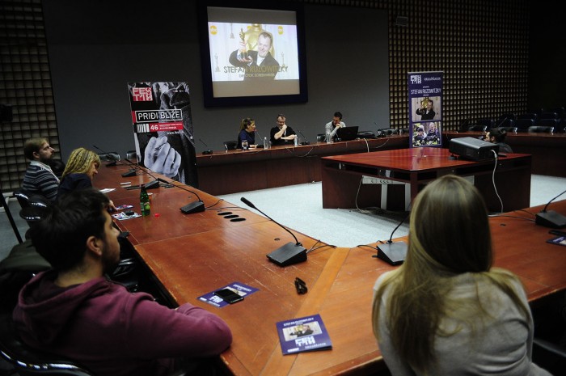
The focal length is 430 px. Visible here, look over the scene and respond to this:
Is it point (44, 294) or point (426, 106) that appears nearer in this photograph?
point (44, 294)

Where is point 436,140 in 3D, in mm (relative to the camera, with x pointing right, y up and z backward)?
(2415, 752, -6777)

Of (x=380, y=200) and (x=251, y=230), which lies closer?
(x=251, y=230)

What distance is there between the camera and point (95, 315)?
3.34 feet

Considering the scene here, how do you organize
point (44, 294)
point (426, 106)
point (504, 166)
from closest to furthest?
point (44, 294) → point (504, 166) → point (426, 106)

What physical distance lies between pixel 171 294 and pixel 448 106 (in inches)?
411

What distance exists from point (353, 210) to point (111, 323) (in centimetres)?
426

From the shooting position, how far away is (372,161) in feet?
15.2

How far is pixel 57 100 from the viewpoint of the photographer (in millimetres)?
6922

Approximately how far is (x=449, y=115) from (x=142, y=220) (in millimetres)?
9644

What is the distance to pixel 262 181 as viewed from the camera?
677 centimetres

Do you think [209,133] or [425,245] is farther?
[209,133]

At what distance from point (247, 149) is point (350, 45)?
409 centimetres

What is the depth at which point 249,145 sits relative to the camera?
22.8ft

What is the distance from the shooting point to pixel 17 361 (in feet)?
3.25

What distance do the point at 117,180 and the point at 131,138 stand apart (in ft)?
10.8

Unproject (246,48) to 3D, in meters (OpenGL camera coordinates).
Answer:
(-0.69, 2.62, -8.11)

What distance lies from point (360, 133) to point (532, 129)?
2.91 meters

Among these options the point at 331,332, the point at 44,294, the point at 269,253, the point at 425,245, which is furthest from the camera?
the point at 269,253

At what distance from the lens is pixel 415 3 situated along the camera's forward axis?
32.1 ft

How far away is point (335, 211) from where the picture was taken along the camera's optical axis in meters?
5.11

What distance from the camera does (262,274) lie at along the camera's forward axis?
1.71m

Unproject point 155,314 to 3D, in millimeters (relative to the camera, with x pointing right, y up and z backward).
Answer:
(-314, -313, -1059)
